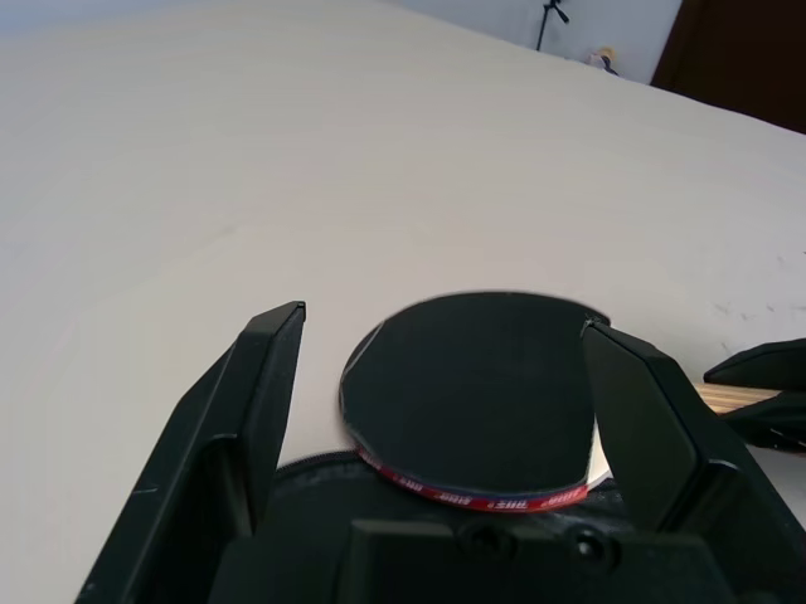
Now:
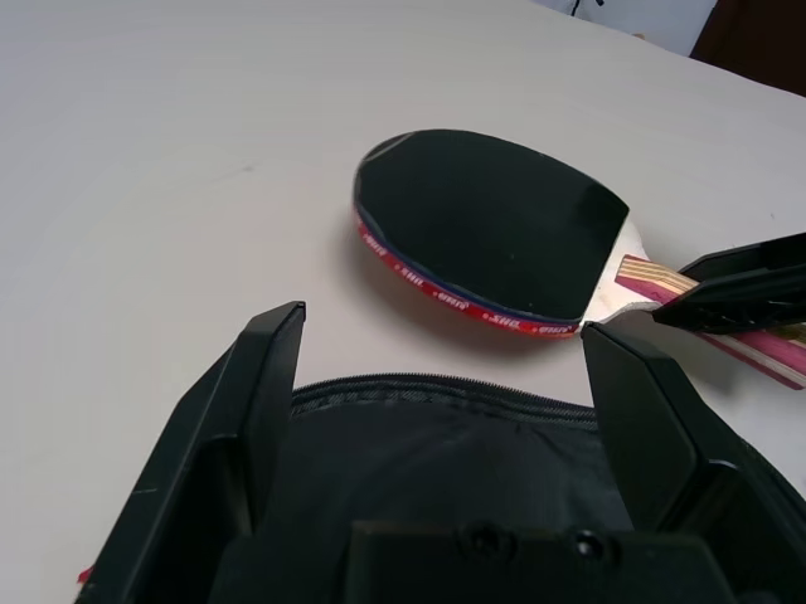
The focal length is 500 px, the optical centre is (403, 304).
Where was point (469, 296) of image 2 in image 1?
moved
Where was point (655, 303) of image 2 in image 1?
hidden
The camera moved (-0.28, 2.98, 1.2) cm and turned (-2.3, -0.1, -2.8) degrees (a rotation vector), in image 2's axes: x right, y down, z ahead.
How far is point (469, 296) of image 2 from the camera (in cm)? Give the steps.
Match in image 1: it moved, so can't triangulate
Depth by eye: about 22.9 cm
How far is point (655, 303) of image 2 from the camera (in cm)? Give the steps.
Match in image 1: hidden, so can't triangulate
Depth by eye: about 25.9 cm
